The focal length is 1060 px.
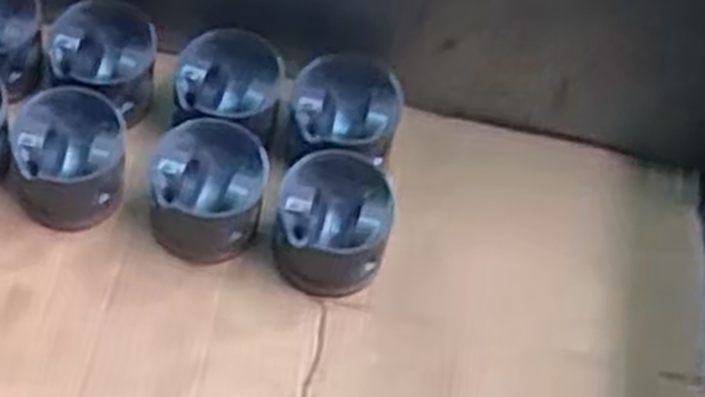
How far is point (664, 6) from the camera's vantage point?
78.5 centimetres

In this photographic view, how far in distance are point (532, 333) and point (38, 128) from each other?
0.419 meters

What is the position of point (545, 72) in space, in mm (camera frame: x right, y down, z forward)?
(151, -101, 878)

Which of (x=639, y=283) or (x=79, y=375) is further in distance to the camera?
(x=639, y=283)

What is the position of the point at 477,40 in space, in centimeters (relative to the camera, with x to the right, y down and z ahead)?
(9.6, -12.5, 86.2)

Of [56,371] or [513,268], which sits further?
[513,268]

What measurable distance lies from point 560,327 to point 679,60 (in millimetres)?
221

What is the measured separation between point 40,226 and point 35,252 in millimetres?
24

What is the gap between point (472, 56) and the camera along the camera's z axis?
882 millimetres

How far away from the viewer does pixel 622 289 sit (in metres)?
0.894

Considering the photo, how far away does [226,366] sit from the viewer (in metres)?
0.787

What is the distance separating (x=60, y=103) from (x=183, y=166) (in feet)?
0.358

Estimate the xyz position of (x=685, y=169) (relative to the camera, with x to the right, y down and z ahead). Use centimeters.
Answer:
(27.3, -2.5, 94.0)

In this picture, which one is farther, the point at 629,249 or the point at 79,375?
the point at 629,249

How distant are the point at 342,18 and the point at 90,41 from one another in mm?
211

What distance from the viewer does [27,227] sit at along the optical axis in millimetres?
837

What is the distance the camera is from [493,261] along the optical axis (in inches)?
35.08

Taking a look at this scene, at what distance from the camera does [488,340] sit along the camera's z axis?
85.6cm

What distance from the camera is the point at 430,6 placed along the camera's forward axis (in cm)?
83.9

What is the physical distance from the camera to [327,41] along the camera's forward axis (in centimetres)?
90.2

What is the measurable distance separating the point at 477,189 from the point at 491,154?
39 mm
